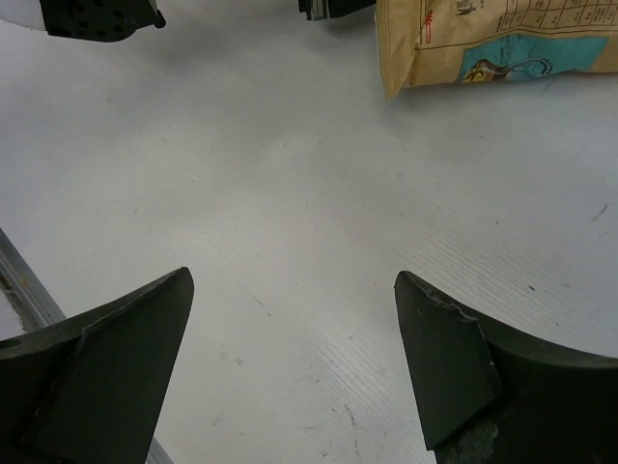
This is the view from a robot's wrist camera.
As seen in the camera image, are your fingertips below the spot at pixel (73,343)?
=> no
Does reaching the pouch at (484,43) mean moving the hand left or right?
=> right
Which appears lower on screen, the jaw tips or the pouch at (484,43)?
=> the jaw tips
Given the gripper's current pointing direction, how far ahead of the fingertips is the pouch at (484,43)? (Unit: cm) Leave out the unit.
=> 17.1
